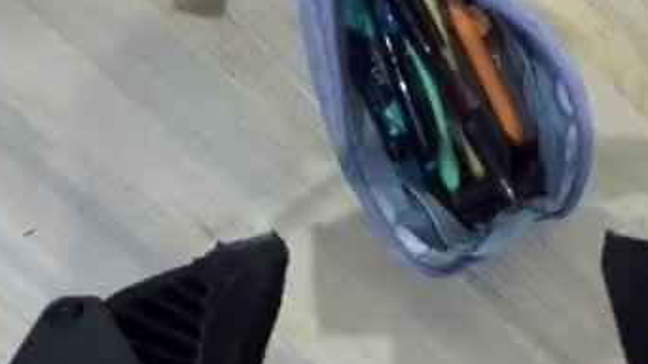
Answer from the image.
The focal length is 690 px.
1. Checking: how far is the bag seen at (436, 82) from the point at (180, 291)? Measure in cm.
21.9
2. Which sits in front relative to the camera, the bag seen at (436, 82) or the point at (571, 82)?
point at (571, 82)
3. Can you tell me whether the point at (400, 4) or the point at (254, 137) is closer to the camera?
point at (400, 4)
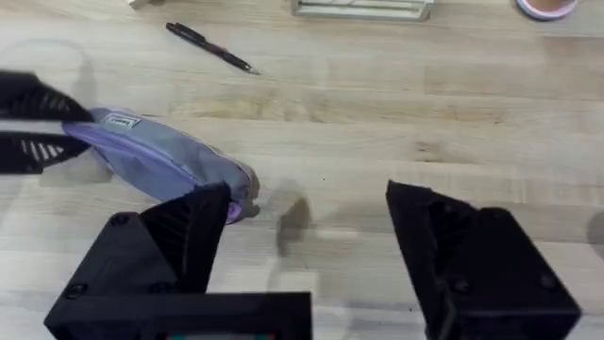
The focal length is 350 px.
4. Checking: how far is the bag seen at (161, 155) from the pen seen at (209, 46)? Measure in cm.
19.5
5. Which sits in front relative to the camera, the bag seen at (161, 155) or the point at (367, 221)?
bag seen at (161, 155)
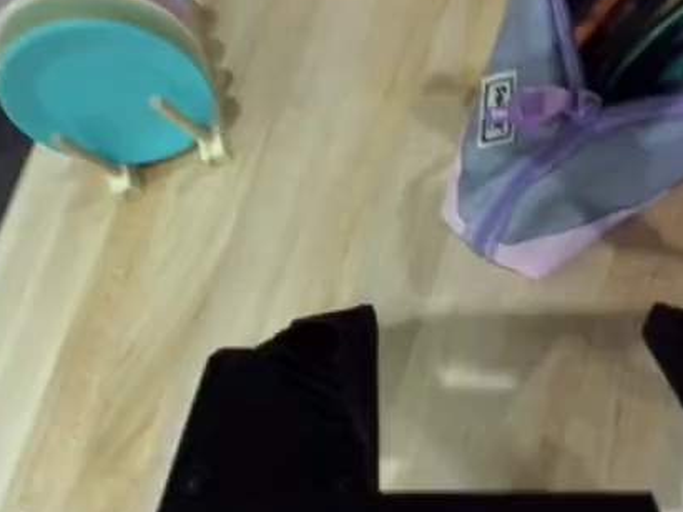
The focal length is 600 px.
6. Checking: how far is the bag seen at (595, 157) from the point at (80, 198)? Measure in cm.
34.1
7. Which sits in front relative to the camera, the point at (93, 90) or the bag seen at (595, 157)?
bag seen at (595, 157)
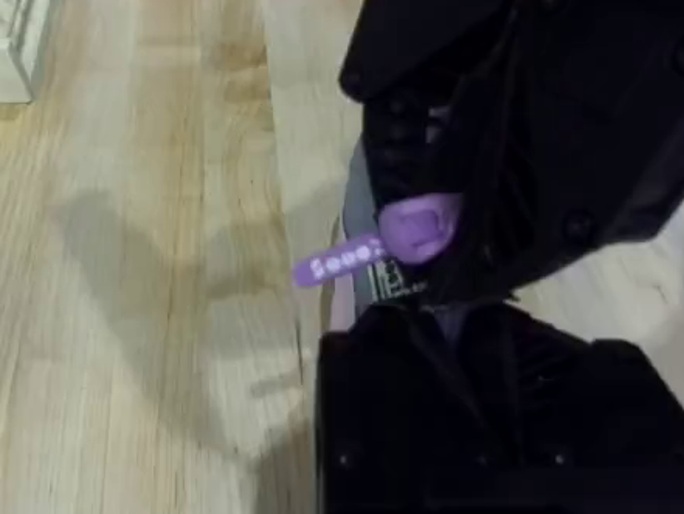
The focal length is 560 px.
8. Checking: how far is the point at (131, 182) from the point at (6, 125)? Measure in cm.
9.2
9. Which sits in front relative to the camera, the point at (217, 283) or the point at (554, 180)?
point at (554, 180)
